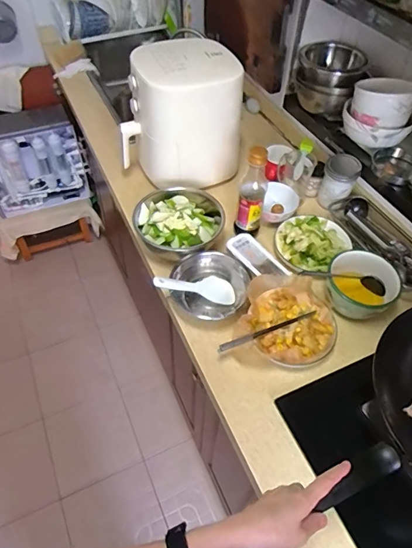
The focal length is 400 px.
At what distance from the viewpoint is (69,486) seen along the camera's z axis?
131.8 cm

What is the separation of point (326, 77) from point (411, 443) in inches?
35.84

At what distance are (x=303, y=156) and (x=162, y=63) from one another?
1.292 feet

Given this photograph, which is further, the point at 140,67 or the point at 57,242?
the point at 57,242

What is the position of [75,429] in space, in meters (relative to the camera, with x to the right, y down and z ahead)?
(-0.464, 0.556, 1.431)

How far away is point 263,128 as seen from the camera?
1388 mm

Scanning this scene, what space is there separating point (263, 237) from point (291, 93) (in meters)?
0.511

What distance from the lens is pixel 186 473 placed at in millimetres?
1337

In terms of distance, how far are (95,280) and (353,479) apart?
1.460 metres

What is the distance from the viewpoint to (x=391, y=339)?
663 mm

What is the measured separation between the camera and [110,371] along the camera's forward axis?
1553 millimetres

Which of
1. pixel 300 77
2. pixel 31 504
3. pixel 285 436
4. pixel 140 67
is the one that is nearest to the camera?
pixel 285 436

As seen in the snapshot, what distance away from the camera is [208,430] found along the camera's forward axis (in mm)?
1274

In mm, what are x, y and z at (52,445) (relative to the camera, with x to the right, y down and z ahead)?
(-534, 597, 1396)

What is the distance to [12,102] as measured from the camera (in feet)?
5.193

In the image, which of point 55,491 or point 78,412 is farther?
point 78,412

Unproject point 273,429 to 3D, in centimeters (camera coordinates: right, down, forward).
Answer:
(11.9, 27.7, 71.4)

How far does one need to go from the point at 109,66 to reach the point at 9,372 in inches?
50.21

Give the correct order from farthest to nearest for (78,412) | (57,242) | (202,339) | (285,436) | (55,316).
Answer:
(57,242) → (55,316) → (78,412) → (202,339) → (285,436)

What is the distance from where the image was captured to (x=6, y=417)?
1453 millimetres

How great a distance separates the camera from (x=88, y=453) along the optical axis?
4.535 feet

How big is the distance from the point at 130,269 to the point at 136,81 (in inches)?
37.83

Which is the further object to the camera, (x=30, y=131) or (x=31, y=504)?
(x=30, y=131)
